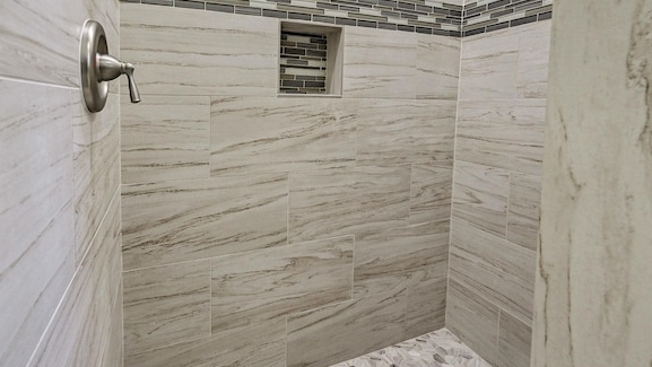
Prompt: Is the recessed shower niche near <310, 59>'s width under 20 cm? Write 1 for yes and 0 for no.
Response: 0

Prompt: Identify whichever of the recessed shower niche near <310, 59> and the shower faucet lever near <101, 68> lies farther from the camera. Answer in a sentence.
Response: Between the shower faucet lever near <101, 68> and the recessed shower niche near <310, 59>, the one that lies farther from the camera is the recessed shower niche.

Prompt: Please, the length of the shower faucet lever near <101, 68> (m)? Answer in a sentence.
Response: From one end to the other, the shower faucet lever near <101, 68> is roughly 0.174 m.

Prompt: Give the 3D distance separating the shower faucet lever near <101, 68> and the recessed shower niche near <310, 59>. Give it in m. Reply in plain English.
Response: Straight-line distance, the shower faucet lever near <101, 68> to the recessed shower niche near <310, 59>: 1.073 m.

